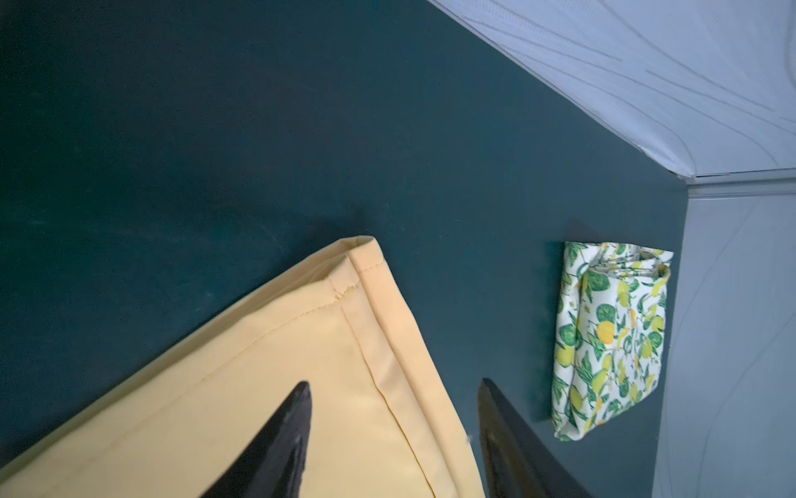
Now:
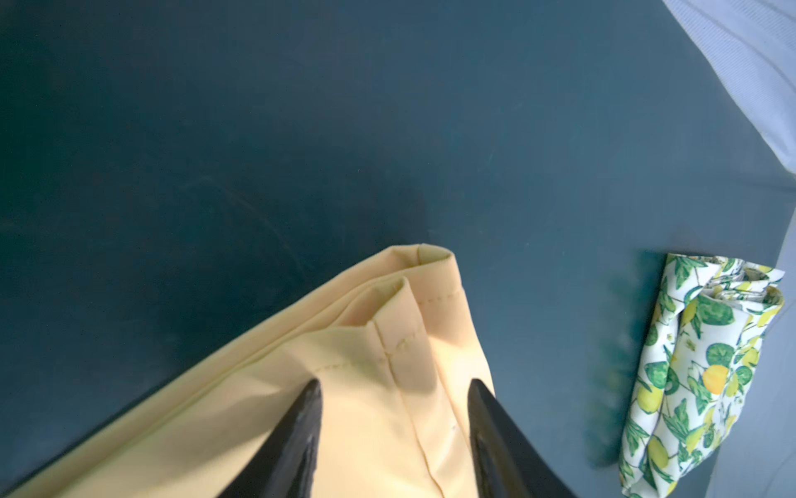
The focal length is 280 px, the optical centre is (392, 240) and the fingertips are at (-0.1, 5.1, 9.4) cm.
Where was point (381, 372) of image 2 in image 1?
[336, 311]
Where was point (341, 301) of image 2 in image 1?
[310, 272]
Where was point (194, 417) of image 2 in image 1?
[220, 342]
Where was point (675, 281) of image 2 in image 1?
[569, 261]
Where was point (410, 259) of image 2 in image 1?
[352, 245]
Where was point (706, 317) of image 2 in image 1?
[594, 286]
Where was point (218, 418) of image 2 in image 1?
[237, 343]
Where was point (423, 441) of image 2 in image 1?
[368, 360]
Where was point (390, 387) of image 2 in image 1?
[342, 322]
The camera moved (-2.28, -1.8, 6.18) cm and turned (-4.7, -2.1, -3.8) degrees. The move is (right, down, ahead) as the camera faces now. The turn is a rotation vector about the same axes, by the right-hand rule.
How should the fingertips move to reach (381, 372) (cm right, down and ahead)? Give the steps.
Match in image 1: (336, 311)
Lens distortion: small
Corrected for the turn = (336, 311) rotated by (4.7, 2.1, 3.8) degrees = (344, 283)
Disparity in y = 283 - 372 = -89 px
Pixels from centre = 283 - 240 = 43 px
Depth = (focal length * move down - pixels from centre * move ahead) / disparity = (280 * (-1.8) - 43 * 6.18) / (-89) = (-504 - 265.74) / (-89) = -769.74 / (-89) = 8.6 cm
Right of the camera ≈ -0.4 cm
Down from the camera ≈ 3.8 cm
From the fingertips = (right, down, depth) - fingertips = (-0.4, 3.8, 8.6) - (-0.1, 5.1, 9.4) = (-0.3, -1.3, -0.8) cm
Between the fingers? maybe
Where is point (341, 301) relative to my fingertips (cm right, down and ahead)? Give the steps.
Match in image 1: (310, 272)
Lens distortion: small
Corrected for the turn = (310, 272) rotated by (4.7, 2.1, 3.8) degrees = (320, 244)
Disparity in y = 244 - 301 = -57 px
Pixels from centre = 244 - 240 = 4 px
Depth = (focal length * move down - pixels from centre * move ahead) / disparity = (280 * (-1.8) - 4 * 6.18) / (-57) = (-504 - 24.72) / (-57) = -528.72 / (-57) = 9.3 cm
Right of the camera = (x - centre x) * depth / focal length = (341 - 392) * 9.3 / 280 = -1.7 cm
Down from the camera = (y - centre y) * depth / focal length = (301 - 240) * 9.3 / 280 = 2.0 cm
From the fingertips = (right, down, depth) - fingertips = (-1.7, 2.0, 9.3) - (-0.1, 5.1, 9.4) = (-1.6, -3.1, -0.1) cm
Between the fingers? no
